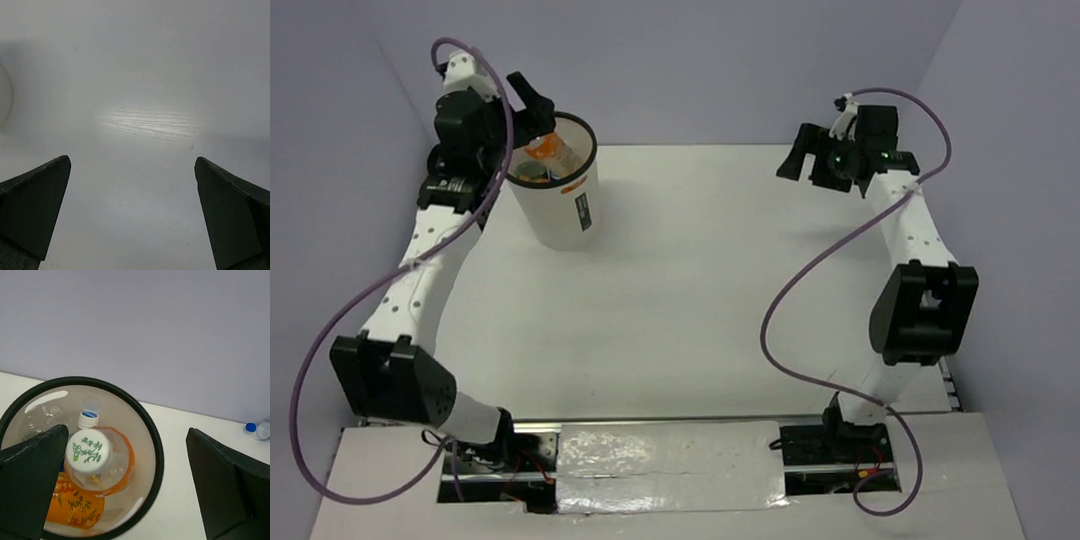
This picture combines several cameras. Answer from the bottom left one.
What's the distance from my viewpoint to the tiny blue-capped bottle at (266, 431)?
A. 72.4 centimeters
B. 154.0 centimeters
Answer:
A.
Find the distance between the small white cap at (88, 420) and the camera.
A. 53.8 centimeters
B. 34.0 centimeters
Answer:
B.
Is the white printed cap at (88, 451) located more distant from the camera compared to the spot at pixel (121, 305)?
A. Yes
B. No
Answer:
B.
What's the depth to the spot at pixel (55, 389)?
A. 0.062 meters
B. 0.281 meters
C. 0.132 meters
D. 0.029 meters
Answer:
B.
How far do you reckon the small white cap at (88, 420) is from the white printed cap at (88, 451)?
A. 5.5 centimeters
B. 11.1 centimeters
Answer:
B.
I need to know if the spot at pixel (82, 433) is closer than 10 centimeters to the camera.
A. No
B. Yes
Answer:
A.
